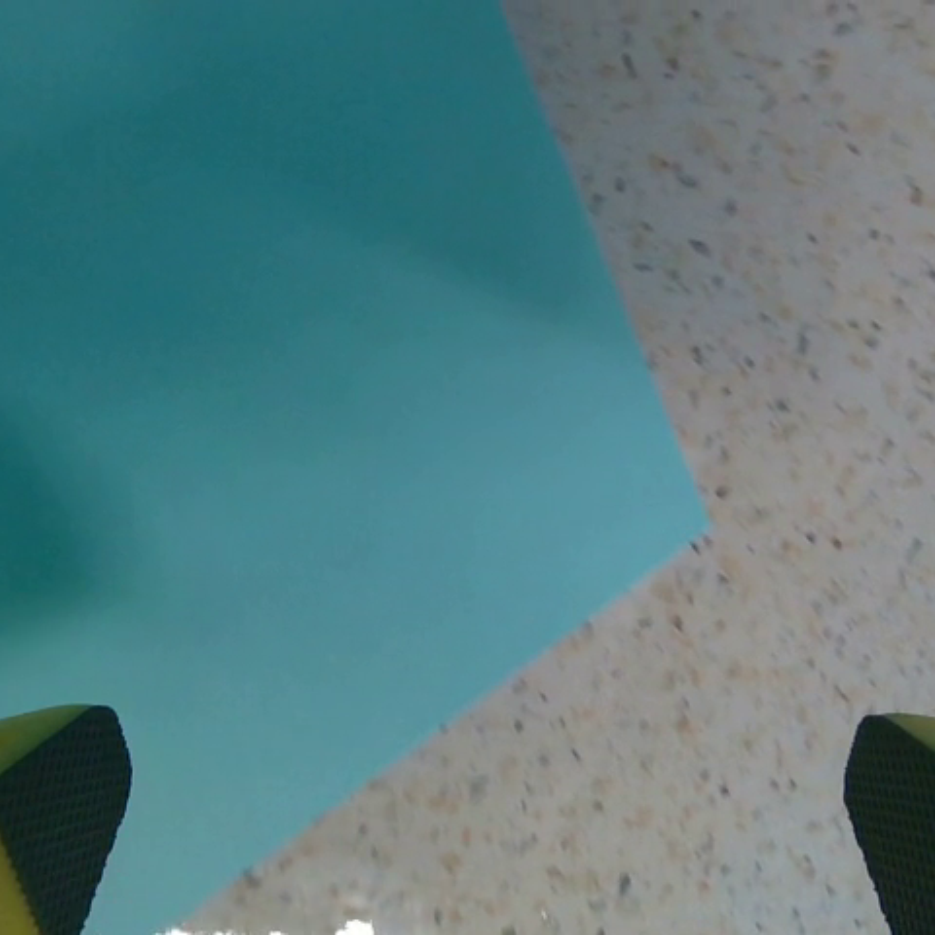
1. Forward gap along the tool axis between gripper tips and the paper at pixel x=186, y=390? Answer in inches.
about 1.4in
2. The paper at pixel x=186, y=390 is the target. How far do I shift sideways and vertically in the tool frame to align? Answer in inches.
1.8in to the left and 1.3in up
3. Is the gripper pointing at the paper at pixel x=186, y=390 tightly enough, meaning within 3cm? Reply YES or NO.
NO
